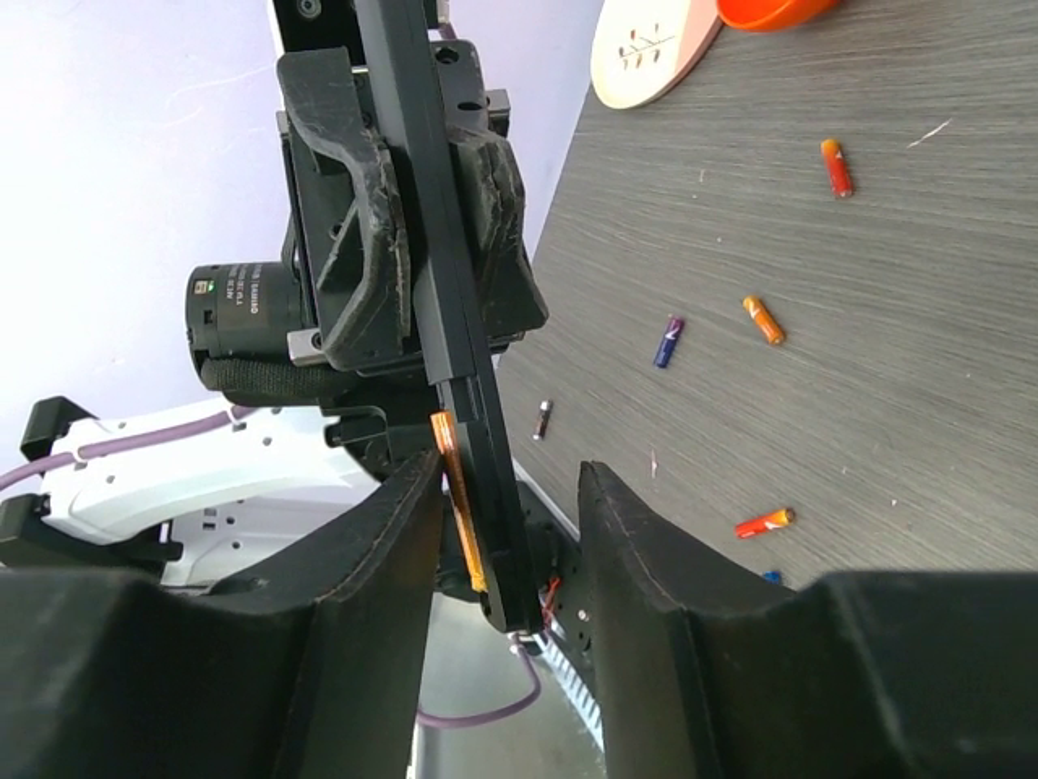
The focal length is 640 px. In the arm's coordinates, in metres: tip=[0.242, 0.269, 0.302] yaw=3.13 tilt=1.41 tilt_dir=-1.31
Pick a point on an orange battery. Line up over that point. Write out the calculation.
Orange battery: pixel (456, 503)
Going straight down, the gripper lands: right of the image
Gap right in the image ≈ -0.001 m
Gap up in the image ≈ -0.010 m
Image right, in the arm's axes = (cos(yaw), sin(yaw)) = (cos(3.13), sin(3.13)) = (-1.000, 0.012)
Image up, in the arm's axes = (-sin(yaw), cos(yaw)) = (-0.012, -1.000)
Move = gap right * image right + gap up * image up = -0.001 * (-1.000, 0.012) + (-0.010) * (-0.012, -1.000) = (0.001, 0.010) m
Target = tip + move = (0.242, 0.269) + (0.001, 0.010) = (0.243, 0.279) m
Length of the move = sqrt(0.001^2 + 0.010^2) = 0.010 m
Lined up before the move (within 0.02 m)? 0.010 < 0.02, so yes
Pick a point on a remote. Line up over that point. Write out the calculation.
Remote: pixel (438, 245)
Going straight down, the gripper lands: right of the image
Gap right in the image ≈ 0.028 m, ignoring height (the point only appears left of the landing spot because of the viewpoint)
Gap up in the image ≈ 0.034 m
Image right, in the arm's axes = (cos(yaw), sin(yaw)) = (cos(3.13), sin(3.13)) = (-1.000, 0.012)
Image up, in the arm's axes = (-sin(yaw), cos(yaw)) = (-0.012, -1.000)
Move = gap right * image right + gap up * image up = 0.028 * (-1.000, 0.012) + 0.034 * (-0.012, -1.000) = (-0.028, -0.034) m
Target = tip + move = (0.242, 0.269) + (-0.028, -0.034) = (0.214, 0.235) m
Length of the move = sqrt((-0.028)^2 + (-0.034)^2) = 0.044 m
Lined up before the move (within 0.02 m)? 0.044 >= 0.02, so no
